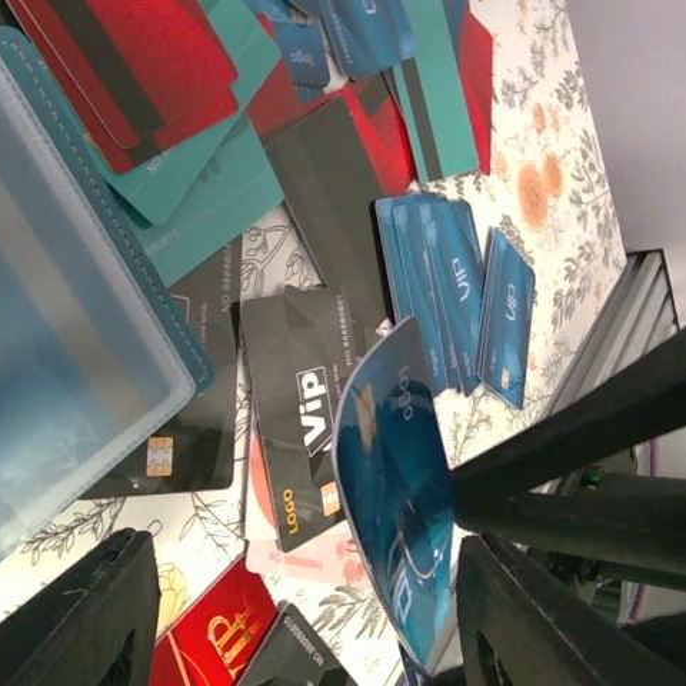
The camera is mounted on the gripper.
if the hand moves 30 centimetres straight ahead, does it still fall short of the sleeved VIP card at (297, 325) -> no
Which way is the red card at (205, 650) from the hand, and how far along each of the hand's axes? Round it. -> left: 3 centimetres, down: 9 centimetres, forward: 6 centimetres
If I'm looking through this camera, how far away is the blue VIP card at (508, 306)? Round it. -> 34 centimetres
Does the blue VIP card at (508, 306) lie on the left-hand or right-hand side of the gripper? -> right
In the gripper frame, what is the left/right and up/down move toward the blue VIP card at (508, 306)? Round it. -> right: 11 centimetres, down: 5 centimetres
